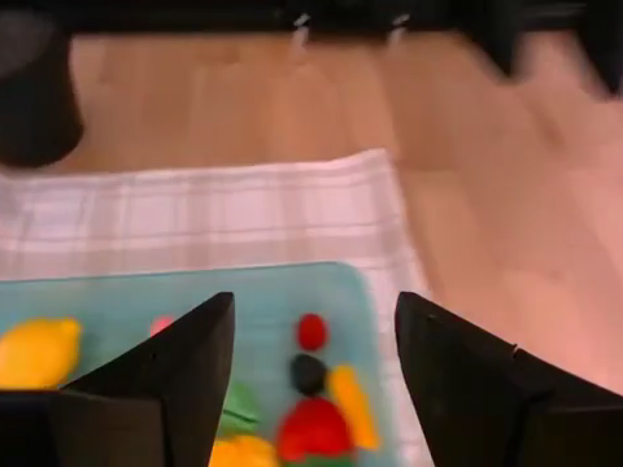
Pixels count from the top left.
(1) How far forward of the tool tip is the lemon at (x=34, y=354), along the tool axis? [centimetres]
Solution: 10.4
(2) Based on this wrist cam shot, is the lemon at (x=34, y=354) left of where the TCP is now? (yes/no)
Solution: yes
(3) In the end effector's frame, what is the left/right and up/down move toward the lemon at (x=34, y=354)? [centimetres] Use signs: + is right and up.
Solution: (-15.0, -8.8)
